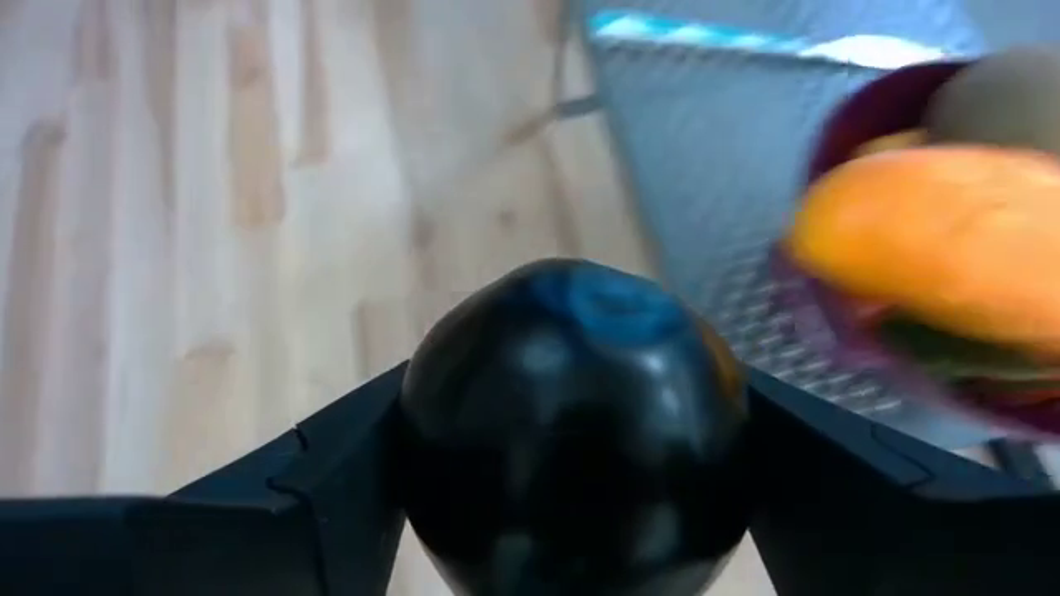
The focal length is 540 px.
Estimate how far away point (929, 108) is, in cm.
22.1
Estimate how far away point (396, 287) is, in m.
0.40
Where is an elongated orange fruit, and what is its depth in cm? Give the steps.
Pixel: (925, 230)
Opposite edges: (920, 319), (936, 146)
Apparent span = √((936 − 920)² + (319 − 146)²) = 174 px
Actual span ≈ 5.1 cm
Depth = focal length × actual span / apparent span = 540 × 5.1 / 174 = 15.8 cm
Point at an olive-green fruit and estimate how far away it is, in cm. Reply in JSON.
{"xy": [996, 106], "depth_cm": 17.7}
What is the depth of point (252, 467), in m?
0.06
